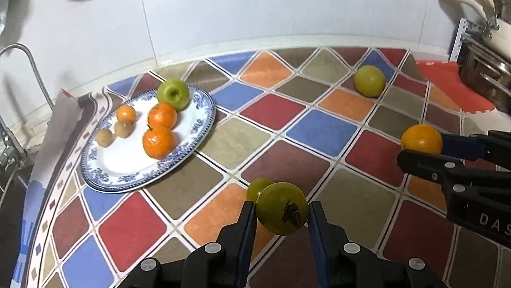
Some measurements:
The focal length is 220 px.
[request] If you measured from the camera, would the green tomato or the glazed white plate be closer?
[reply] The green tomato is closer.
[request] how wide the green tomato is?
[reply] About 0.027m across.
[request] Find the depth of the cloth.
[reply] Looks like 0.263m.
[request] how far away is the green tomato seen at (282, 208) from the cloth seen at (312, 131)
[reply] The distance is about 0.171m.
